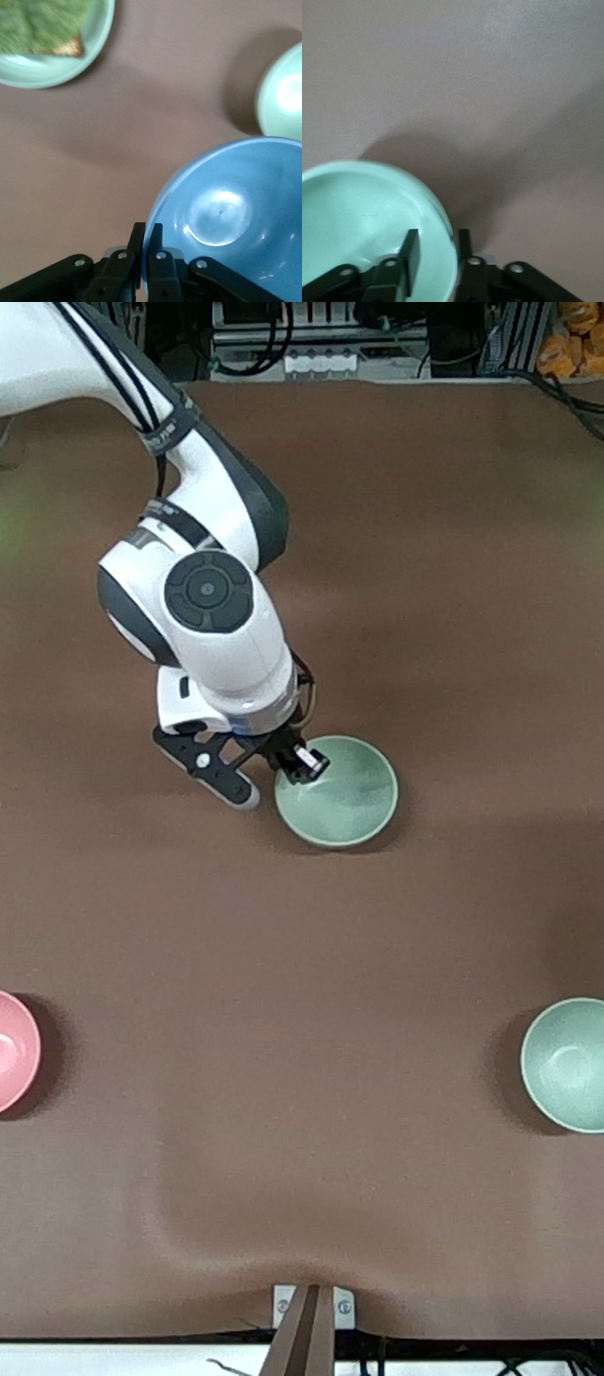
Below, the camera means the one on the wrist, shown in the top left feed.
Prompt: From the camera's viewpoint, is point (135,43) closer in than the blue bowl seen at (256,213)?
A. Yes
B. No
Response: B.

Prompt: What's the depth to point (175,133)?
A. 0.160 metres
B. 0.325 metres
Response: B.

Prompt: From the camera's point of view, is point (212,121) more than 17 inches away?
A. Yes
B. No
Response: B.

